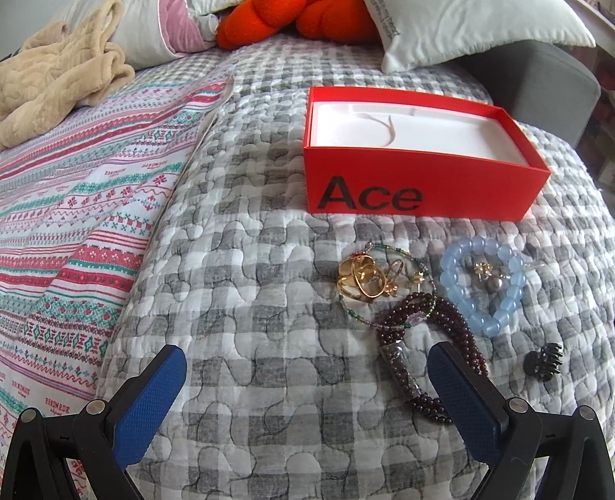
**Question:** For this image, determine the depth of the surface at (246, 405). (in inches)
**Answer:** Estimated at 5.1 in.

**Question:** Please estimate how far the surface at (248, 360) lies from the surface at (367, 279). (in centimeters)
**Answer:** They're about 8.1 cm apart.

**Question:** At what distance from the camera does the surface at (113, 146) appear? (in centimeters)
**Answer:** 37.6 cm.

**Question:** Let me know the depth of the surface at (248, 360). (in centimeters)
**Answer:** About 14.4 cm.

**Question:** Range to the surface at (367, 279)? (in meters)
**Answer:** Somewhere near 0.163 m.

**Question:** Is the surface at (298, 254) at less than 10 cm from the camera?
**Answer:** No

